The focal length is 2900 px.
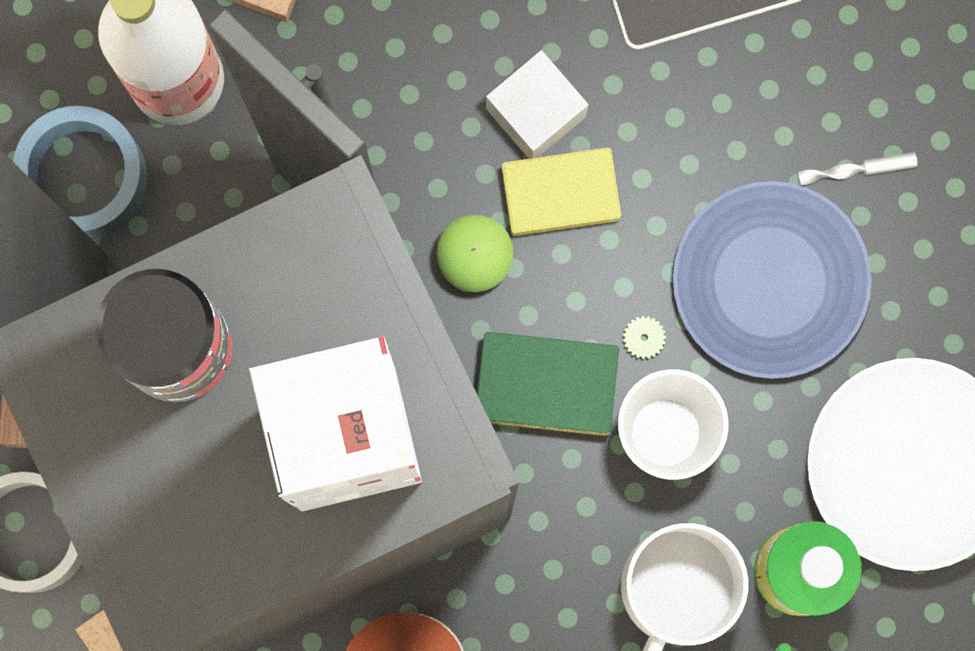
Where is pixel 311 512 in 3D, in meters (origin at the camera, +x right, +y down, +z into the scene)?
(-0.105, 0.111, 1.725)

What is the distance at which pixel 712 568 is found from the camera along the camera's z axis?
228.2 centimetres

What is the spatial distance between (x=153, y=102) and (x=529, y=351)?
1.146ft

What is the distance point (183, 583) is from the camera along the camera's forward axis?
1720mm

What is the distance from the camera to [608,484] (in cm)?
229.3

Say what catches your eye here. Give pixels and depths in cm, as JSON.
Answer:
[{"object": "sponge", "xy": [548, 383], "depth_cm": 227.0}]

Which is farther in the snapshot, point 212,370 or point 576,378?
point 576,378

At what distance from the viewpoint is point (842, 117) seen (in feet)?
7.621

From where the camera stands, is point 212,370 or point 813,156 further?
point 813,156

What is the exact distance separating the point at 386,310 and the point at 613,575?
607 mm

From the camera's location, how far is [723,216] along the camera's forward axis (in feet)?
7.544

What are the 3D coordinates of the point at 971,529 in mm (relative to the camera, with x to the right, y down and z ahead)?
(377, 159, 2264)

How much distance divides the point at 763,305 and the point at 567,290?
15.6 centimetres

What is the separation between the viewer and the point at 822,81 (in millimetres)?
2326

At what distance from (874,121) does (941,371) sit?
212 millimetres

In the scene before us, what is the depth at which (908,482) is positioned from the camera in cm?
228.9

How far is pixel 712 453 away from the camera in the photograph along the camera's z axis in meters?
2.208

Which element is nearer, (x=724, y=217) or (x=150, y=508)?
(x=150, y=508)
